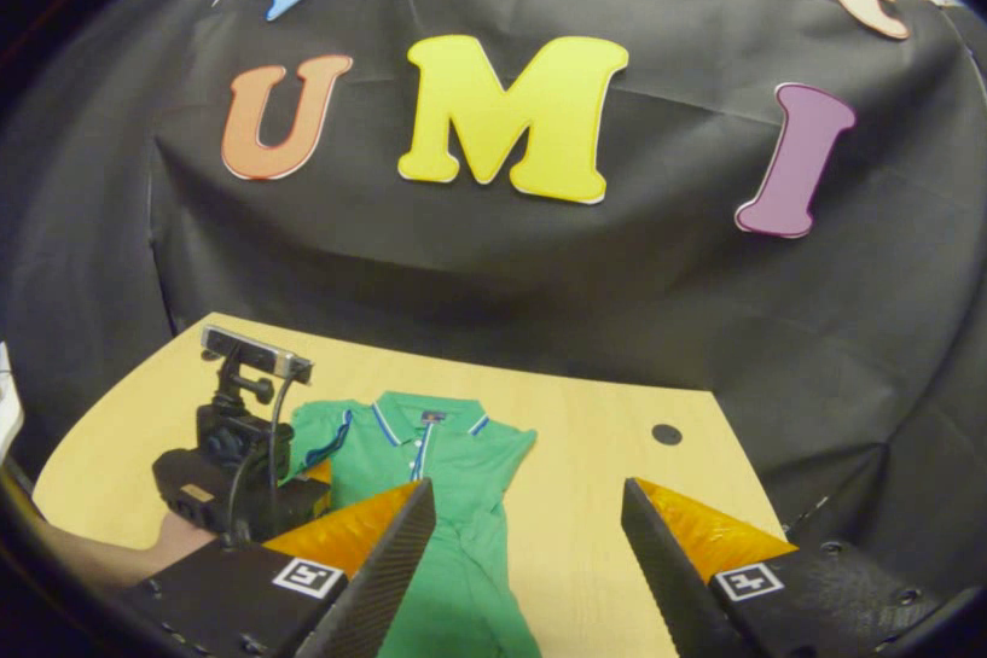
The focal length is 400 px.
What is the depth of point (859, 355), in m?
0.55
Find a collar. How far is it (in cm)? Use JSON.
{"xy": [402, 411], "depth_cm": 56.3}
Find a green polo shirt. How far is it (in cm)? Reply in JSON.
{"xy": [462, 619], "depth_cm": 28.2}
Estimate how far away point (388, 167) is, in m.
0.56
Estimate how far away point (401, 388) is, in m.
0.62
